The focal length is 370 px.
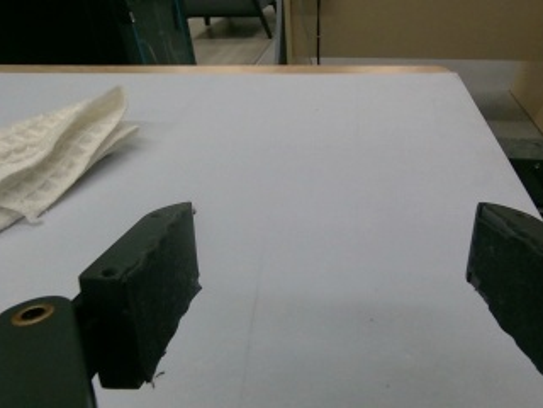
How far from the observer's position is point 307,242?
203 millimetres

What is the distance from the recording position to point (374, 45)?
4.809 feet

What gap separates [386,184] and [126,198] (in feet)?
0.565

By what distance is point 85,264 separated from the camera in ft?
0.680

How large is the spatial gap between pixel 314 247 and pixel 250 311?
0.051 metres

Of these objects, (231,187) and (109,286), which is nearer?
(109,286)

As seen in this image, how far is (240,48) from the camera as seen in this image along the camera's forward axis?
296.0 centimetres

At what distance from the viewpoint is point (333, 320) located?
0.162 meters

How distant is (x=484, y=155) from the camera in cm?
25.1

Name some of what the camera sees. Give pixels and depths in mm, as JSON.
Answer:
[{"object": "cloth", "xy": [21, 170], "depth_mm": 241}]

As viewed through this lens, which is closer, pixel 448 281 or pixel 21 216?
pixel 448 281

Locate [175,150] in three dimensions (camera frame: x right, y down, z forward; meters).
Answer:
(-0.075, -0.042, 0.300)

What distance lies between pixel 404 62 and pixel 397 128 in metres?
1.365

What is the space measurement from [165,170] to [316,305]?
0.162 meters

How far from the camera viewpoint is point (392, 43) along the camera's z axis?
1.440 metres

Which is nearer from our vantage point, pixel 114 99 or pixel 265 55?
pixel 114 99

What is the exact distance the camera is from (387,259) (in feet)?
0.610

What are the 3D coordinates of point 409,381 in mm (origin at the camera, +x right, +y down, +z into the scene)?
(53, 68, 137)
